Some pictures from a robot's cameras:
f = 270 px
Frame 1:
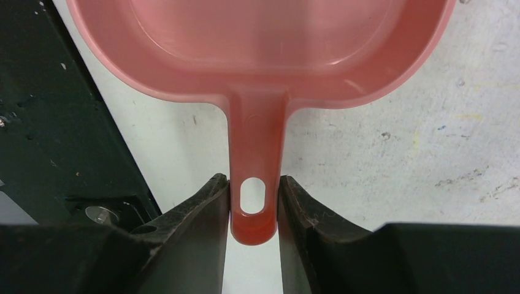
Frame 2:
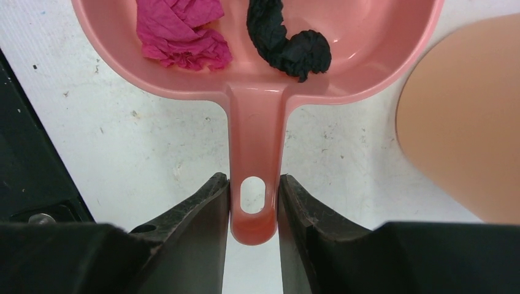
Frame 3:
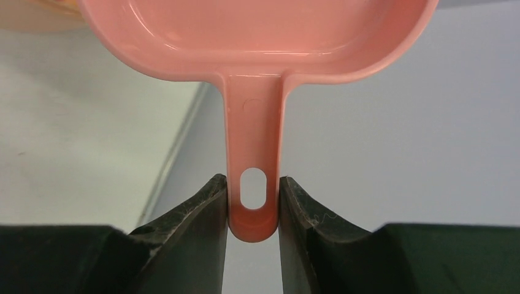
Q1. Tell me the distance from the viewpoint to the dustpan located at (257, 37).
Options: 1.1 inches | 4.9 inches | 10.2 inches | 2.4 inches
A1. 4.9 inches

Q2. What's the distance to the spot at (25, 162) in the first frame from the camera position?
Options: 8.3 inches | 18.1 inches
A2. 8.3 inches

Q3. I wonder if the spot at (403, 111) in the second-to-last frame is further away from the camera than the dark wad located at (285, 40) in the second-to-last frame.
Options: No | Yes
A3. Yes

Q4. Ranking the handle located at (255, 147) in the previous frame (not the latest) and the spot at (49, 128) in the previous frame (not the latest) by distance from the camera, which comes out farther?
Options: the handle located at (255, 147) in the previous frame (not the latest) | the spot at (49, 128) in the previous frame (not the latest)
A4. the spot at (49, 128) in the previous frame (not the latest)

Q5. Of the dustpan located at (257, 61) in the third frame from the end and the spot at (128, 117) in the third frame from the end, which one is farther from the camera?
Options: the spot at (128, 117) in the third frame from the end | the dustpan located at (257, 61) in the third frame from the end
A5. the spot at (128, 117) in the third frame from the end

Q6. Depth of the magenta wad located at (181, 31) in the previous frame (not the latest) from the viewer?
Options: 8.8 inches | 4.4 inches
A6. 4.4 inches

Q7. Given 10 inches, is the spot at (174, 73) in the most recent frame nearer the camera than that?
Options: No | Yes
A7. Yes

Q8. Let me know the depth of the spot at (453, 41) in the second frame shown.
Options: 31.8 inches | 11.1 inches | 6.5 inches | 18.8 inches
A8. 11.1 inches

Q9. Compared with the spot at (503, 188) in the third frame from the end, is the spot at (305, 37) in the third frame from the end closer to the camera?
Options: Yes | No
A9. Yes

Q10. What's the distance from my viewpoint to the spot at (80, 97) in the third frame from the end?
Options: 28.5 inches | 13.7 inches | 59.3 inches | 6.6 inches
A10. 6.6 inches

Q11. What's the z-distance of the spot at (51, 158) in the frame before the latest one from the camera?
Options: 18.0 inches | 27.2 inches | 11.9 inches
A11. 11.9 inches

